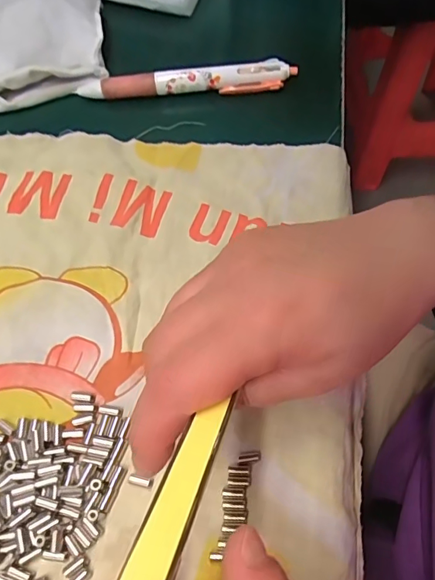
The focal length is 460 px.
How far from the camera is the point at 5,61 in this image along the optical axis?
0.333m

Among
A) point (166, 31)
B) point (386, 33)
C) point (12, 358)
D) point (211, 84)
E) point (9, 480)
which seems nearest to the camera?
point (9, 480)

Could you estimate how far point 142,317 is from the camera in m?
0.248

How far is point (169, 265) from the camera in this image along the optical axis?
26.2 centimetres

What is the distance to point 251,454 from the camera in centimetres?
20.7

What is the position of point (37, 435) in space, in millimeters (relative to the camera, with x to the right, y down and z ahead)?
(-84, 70, 221)

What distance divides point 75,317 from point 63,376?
0.033 meters

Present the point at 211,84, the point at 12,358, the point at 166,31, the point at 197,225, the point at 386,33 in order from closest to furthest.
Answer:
the point at 12,358, the point at 197,225, the point at 211,84, the point at 166,31, the point at 386,33

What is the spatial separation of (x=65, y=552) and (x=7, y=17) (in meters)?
0.326

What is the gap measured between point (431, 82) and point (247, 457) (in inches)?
57.59

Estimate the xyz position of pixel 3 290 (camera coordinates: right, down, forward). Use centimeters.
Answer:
(-11.4, 0.3, 26.6)

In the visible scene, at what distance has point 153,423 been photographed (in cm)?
15.1

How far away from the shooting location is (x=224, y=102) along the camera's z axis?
0.327m

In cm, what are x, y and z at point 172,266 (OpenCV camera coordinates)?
(-2.3, -1.1, 26.1)

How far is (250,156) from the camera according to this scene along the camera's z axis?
0.297 metres

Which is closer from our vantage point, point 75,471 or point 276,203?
point 75,471

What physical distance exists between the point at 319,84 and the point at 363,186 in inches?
38.45

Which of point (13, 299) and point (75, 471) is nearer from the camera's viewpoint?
point (75, 471)

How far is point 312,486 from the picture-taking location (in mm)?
199

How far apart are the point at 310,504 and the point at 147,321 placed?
0.404 feet

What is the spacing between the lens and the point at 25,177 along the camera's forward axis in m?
0.302

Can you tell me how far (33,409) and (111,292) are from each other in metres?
0.071
